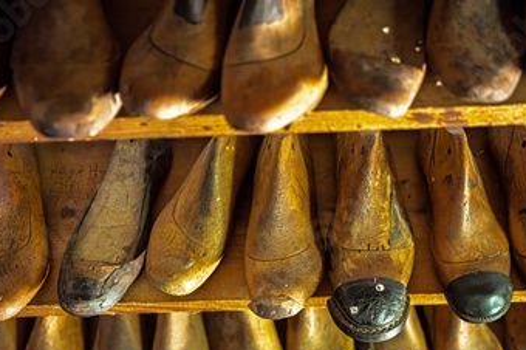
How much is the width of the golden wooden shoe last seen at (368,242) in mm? 85 mm.
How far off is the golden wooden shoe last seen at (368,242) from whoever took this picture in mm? 1104 mm.
